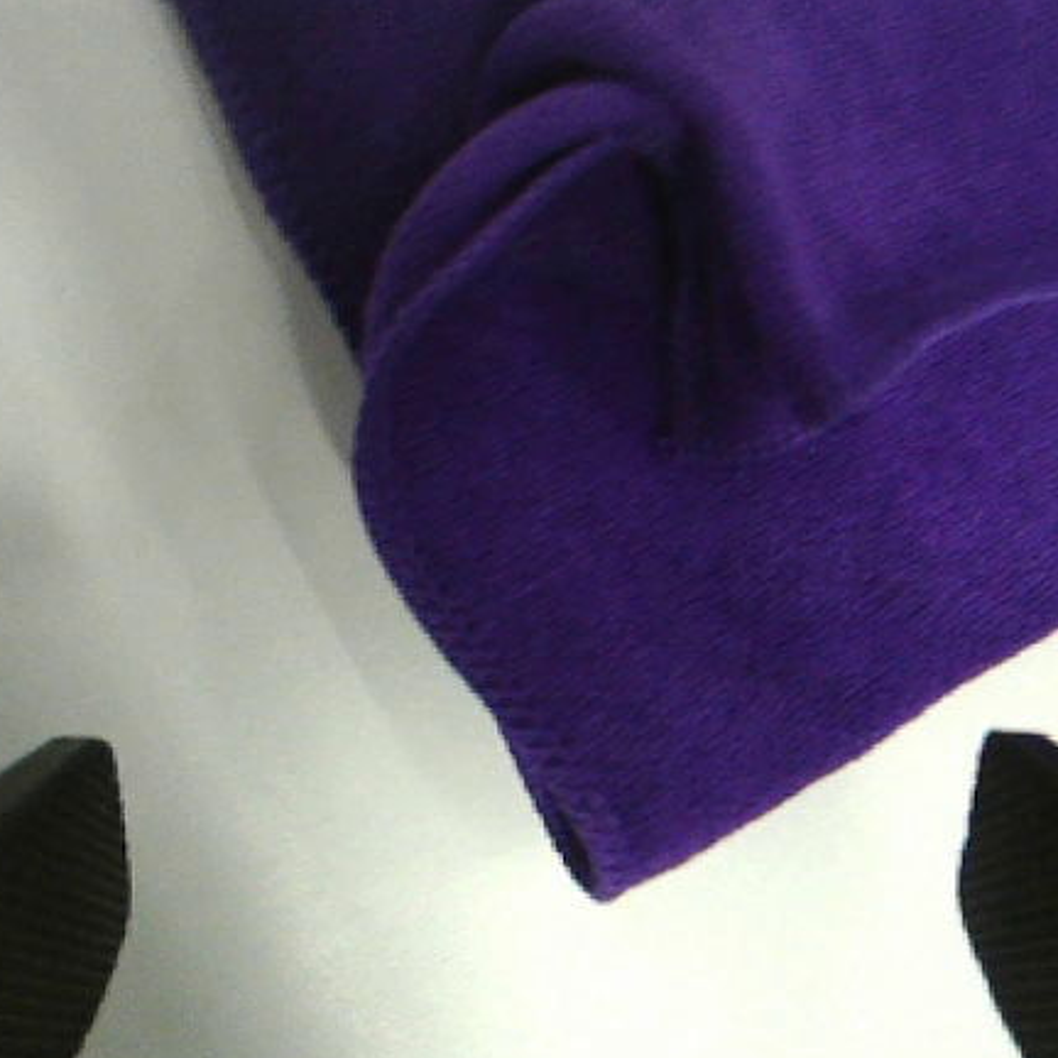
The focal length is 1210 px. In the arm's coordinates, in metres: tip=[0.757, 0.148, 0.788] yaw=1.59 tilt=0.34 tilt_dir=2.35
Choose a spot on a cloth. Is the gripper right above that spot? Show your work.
Cloth: at (814, 326)
Spot straight below the gripper: (462, 701)
Offset right in the image ≈ 0.044 m
Offset up in the image ≈ 0.050 m
Image right, in the arm's axes = (cos(yaw), sin(yaw)) = (cos(1.59), sin(1.59)) = (-0.019, 1.000)
Image up, in the arm's axes = (-sin(yaw), cos(yaw)) = (-1.000, -0.019)
Move = offset right × image right + offset up × image up = 0.044 × (-0.019, 1.000) + 0.050 × (-1.000, -0.019) = (-0.051, 0.043) m
Target = tip + move = (0.757, 0.148) + (-0.051, 0.043) = (0.706, 0.191) m
Length of the move = √((-0.051)² + 0.043²) = 0.067 m
Lined up (within 0.02 m)? 0.067 ≥ 0.02, so no
